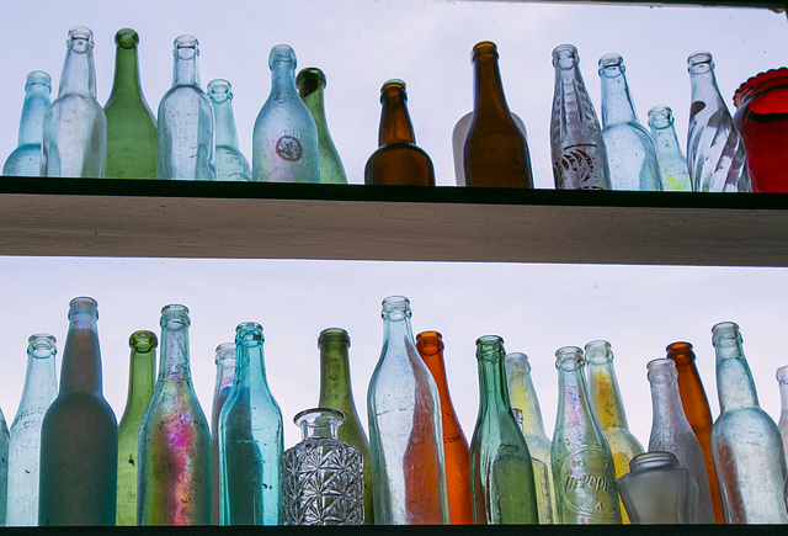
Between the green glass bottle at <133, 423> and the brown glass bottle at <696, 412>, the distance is sixty-four centimetres.
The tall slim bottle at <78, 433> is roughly eight centimetres across.
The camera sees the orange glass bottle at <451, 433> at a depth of one hundred sixty-eight centimetres.
